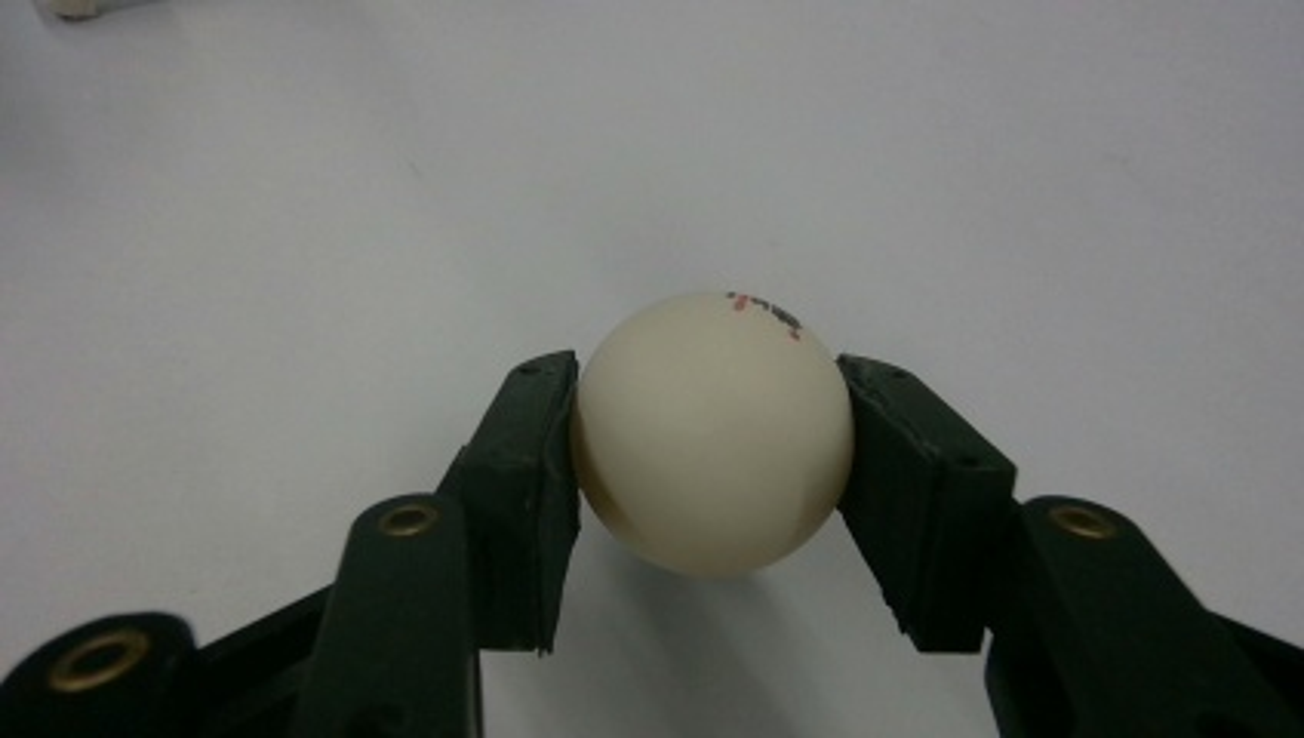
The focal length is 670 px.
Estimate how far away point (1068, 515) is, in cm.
6.8
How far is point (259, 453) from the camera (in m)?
0.132
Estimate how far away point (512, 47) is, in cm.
18.6
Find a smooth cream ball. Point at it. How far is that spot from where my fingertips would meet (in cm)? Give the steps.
Where the fingertips would meet: at (703, 407), depth: about 11.2 cm
Smooth cream ball: at (711, 435), depth: about 6.8 cm
Forward = object depth - fingertip depth = 6.8 - 11.2 = -4.4 cm
Right of the fingertips: about -0.3 cm
Down from the fingertips: about 0.0 cm
Distance = sqrt(forward^2 + right^2 + down^2) = sqrt((-4.4)^2 + (-0.3)^2 + 0.0^2) = 4.4 cm
